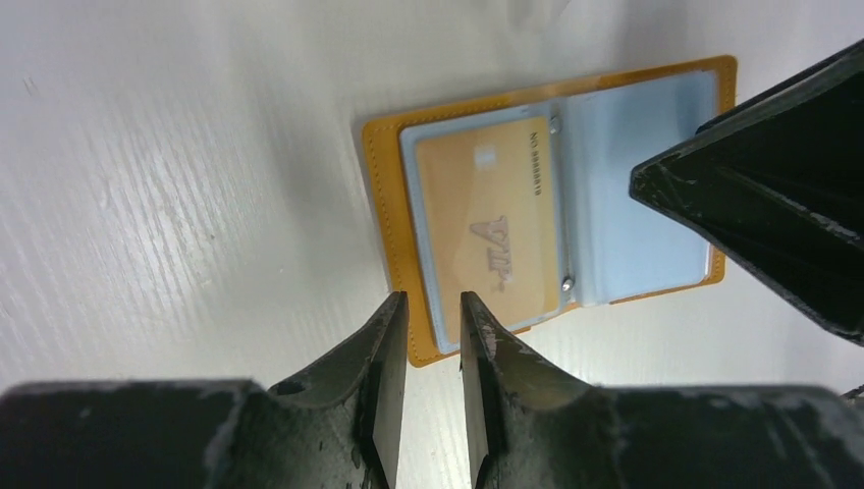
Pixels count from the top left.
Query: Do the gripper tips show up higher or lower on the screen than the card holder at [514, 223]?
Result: lower
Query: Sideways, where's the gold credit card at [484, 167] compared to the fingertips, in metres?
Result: 0.020 m right
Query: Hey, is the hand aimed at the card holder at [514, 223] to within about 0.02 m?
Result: no
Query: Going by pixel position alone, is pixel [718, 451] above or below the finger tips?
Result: below
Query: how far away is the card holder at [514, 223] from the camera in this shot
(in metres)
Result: 0.178 m
